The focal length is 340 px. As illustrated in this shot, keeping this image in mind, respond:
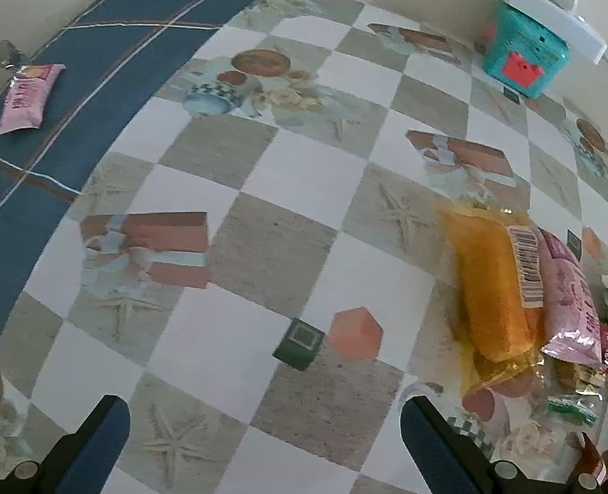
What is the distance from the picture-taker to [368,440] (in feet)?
0.518

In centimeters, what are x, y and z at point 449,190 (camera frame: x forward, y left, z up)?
(22.6, -10.4, 4.3)

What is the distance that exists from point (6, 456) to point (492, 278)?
0.325m

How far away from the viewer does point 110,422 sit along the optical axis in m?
0.077

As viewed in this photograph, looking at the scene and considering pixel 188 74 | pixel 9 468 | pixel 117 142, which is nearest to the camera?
pixel 9 468

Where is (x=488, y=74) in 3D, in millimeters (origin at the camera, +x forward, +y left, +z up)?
(302, -207, 200)

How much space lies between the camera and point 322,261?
19.7 cm

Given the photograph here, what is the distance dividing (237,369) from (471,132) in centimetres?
25.9

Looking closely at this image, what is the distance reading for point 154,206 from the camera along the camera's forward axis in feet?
0.674

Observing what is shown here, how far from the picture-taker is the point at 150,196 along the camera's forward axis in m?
0.208

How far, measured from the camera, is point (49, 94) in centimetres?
25.9

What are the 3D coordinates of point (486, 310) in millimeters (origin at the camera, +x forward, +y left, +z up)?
(165, -101, -30)

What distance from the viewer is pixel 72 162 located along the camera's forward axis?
0.220 m

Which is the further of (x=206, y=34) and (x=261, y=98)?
(x=206, y=34)

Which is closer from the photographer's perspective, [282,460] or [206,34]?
[282,460]

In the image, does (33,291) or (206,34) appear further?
(206,34)

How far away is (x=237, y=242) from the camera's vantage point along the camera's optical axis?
198 millimetres

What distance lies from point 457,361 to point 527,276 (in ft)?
0.213

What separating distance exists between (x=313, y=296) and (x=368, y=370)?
52 mm

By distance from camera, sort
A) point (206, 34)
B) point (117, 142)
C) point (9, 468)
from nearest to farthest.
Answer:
point (9, 468), point (117, 142), point (206, 34)

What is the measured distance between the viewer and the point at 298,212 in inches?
8.22

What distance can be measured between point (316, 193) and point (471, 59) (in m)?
0.279

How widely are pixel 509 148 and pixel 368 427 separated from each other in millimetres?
256
